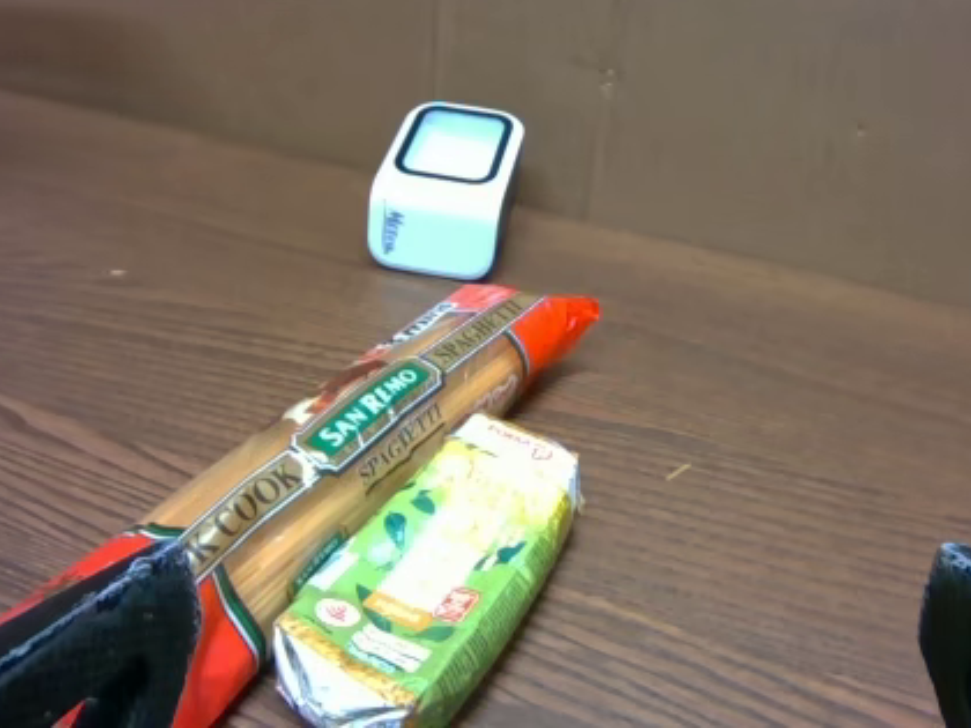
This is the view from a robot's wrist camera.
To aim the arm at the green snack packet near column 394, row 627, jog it 5.3 cm left and 12.4 cm down.
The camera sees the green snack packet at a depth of 24.3 cm.
